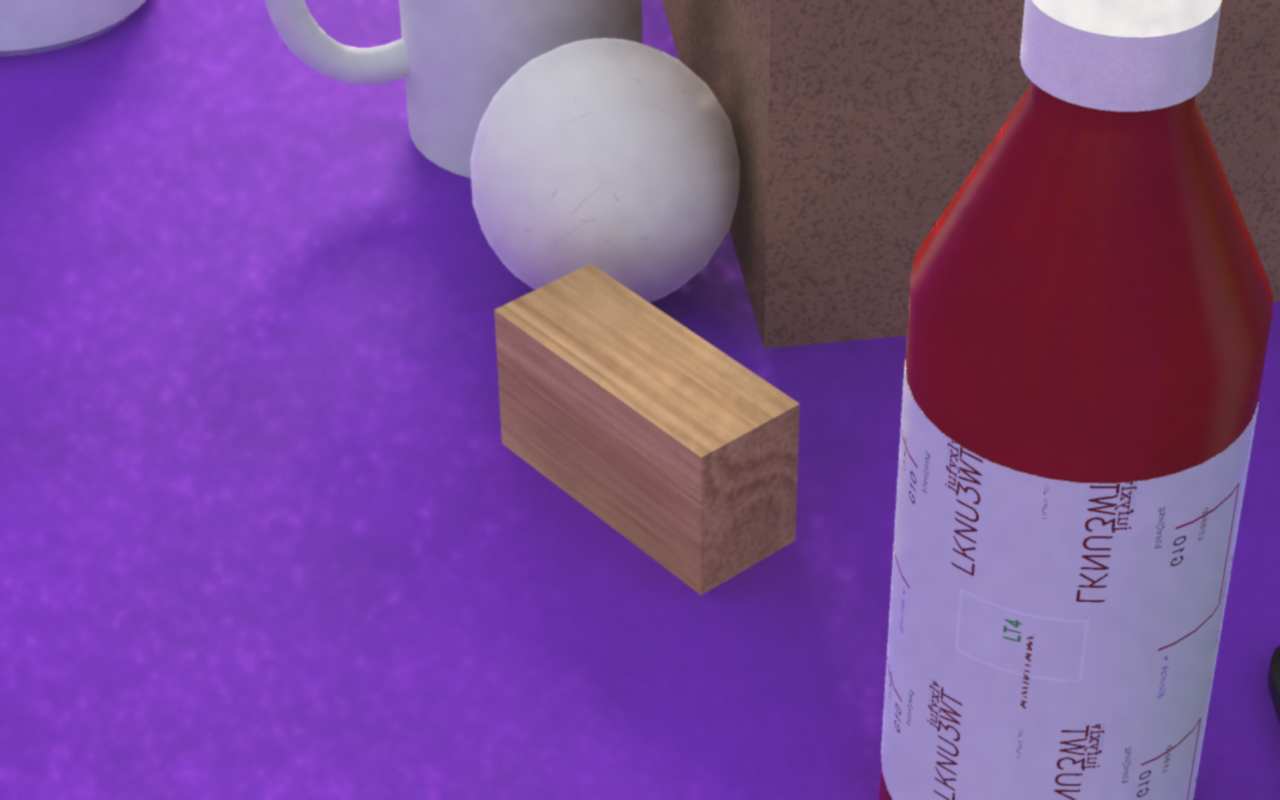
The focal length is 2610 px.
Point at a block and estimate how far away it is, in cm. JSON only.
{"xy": [648, 426], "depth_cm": 55.9}
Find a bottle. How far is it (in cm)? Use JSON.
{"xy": [1075, 429], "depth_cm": 42.1}
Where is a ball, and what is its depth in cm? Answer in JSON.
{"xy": [605, 168], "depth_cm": 61.2}
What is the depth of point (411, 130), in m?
0.721
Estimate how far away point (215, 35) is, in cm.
77.1
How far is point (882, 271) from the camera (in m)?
0.634
